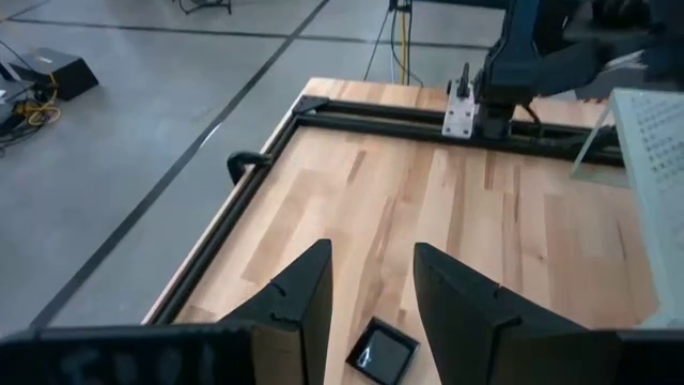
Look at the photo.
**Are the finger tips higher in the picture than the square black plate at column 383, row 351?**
Yes.

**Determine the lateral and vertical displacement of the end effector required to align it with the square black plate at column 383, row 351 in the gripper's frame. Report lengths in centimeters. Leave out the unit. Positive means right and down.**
[+3.2, +24.3]

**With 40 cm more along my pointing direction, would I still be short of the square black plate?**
No.

